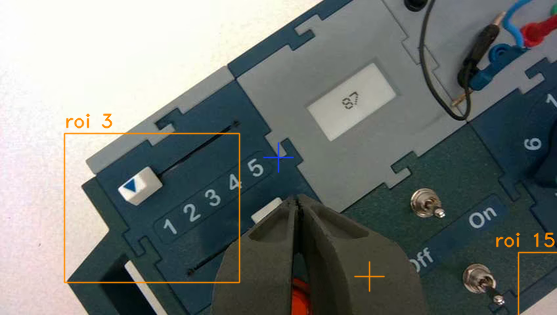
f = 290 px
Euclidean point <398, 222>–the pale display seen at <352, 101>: 0.076 metres
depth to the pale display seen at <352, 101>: 0.168 metres
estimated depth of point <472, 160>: 0.167 metres
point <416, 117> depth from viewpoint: 0.168 metres
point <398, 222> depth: 0.165 metres
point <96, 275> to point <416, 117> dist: 0.208 metres
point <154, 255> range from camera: 0.162 metres
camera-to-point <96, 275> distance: 0.162 metres
